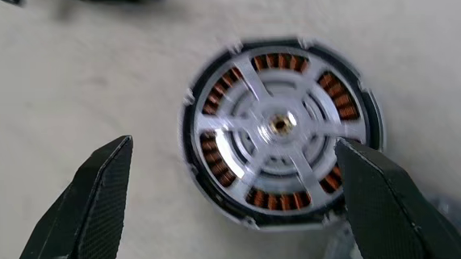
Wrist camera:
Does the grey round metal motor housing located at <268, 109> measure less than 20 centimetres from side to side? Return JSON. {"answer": true}
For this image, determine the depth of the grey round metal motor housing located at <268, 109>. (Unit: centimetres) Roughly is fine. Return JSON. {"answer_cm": 13}
